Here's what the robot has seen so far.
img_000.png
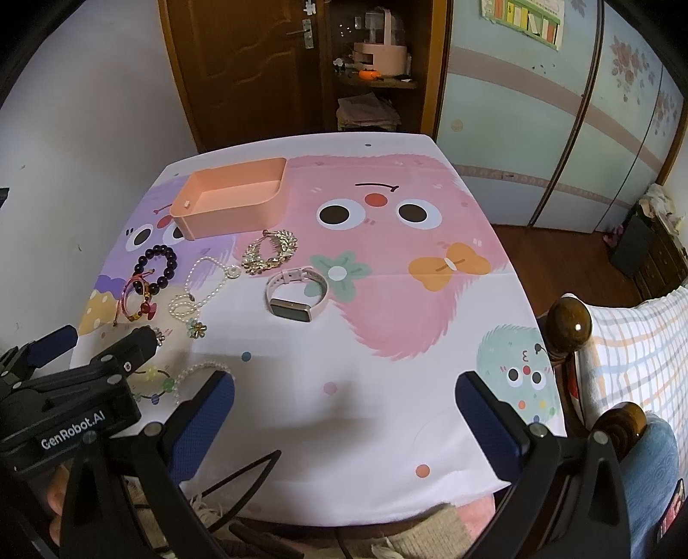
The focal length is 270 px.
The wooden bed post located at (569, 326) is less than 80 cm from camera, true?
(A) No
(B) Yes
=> (B) Yes
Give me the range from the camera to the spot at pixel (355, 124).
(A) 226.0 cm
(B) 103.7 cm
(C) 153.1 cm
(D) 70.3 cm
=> (B) 103.7 cm
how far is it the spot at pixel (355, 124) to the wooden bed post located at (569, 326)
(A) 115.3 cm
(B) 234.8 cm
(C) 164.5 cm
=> (A) 115.3 cm
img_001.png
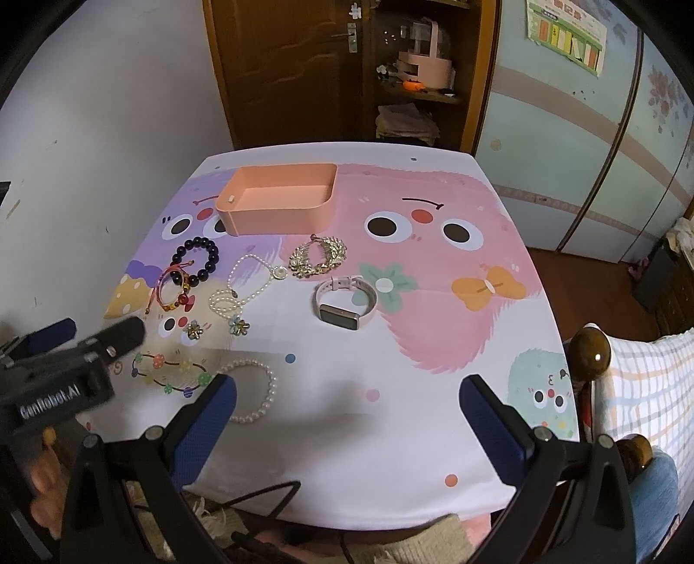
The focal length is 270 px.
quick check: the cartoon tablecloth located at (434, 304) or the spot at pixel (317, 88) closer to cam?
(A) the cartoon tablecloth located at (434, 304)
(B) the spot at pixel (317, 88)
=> (A) the cartoon tablecloth located at (434, 304)
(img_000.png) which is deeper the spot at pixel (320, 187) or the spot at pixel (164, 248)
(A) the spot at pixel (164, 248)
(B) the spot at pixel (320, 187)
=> (B) the spot at pixel (320, 187)
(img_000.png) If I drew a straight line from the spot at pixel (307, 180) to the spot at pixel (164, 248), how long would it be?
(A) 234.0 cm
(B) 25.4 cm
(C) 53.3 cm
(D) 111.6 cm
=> (B) 25.4 cm
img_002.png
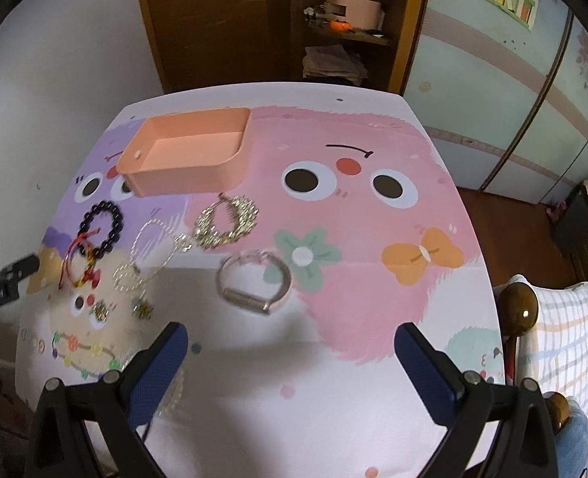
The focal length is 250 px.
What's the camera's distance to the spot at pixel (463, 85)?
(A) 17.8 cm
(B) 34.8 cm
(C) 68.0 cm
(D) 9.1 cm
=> (C) 68.0 cm
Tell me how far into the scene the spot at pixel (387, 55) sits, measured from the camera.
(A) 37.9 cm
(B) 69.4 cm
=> (B) 69.4 cm
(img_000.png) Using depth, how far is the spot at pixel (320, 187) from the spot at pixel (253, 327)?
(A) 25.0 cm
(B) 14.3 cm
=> (A) 25.0 cm
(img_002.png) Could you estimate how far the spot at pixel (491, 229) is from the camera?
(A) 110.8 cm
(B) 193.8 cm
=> (A) 110.8 cm
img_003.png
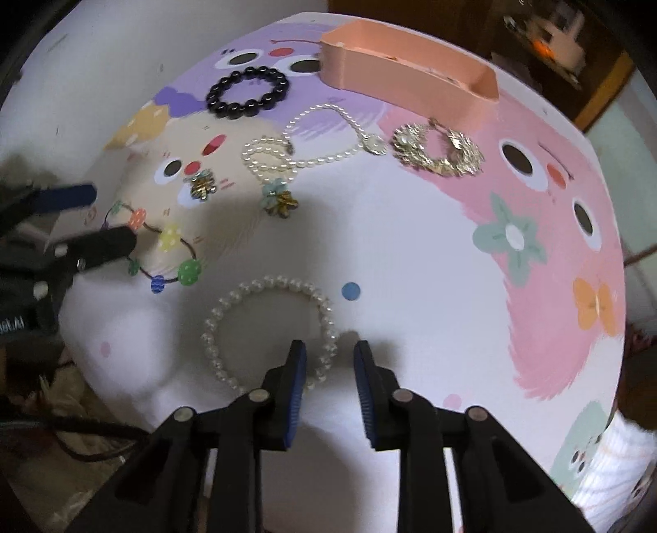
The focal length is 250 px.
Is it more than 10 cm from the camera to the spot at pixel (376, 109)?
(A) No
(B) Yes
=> (B) Yes
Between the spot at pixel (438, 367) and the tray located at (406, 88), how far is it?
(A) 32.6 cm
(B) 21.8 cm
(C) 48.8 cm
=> (B) 21.8 cm
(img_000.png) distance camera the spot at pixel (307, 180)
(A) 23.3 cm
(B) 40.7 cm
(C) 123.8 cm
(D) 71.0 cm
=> (B) 40.7 cm
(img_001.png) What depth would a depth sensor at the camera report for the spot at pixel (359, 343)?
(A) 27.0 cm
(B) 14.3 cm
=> (A) 27.0 cm
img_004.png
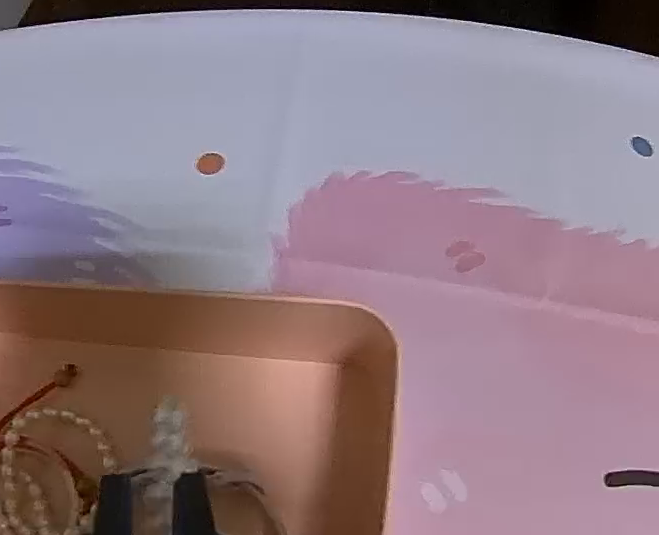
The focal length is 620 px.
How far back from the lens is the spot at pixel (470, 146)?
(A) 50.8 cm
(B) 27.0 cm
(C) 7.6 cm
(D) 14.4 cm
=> (B) 27.0 cm
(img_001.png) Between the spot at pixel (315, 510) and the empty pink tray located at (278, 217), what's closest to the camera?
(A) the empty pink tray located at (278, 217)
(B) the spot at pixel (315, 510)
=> (B) the spot at pixel (315, 510)
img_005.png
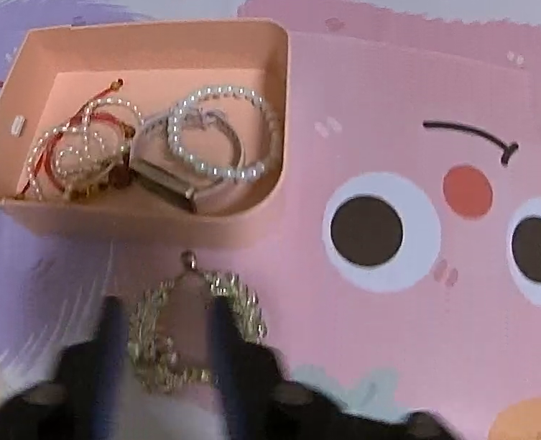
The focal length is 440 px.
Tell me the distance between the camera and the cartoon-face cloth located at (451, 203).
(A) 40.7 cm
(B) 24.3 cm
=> (B) 24.3 cm
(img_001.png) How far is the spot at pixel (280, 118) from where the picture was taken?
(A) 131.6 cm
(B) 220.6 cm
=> (A) 131.6 cm
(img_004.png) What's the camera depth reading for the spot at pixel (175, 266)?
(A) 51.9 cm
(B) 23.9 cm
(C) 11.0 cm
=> (B) 23.9 cm
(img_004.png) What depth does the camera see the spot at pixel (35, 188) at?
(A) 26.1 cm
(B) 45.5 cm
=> (A) 26.1 cm
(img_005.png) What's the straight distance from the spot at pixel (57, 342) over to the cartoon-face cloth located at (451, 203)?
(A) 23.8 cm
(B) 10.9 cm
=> (A) 23.8 cm
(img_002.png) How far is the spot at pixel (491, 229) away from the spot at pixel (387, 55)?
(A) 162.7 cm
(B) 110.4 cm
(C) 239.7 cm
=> (B) 110.4 cm
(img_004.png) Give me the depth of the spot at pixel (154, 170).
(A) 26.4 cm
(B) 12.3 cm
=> (A) 26.4 cm
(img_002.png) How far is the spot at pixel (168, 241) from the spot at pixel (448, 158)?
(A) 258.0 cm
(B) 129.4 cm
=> (B) 129.4 cm
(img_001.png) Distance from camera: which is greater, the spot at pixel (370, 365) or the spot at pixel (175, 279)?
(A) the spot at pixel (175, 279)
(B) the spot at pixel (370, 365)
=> (A) the spot at pixel (175, 279)
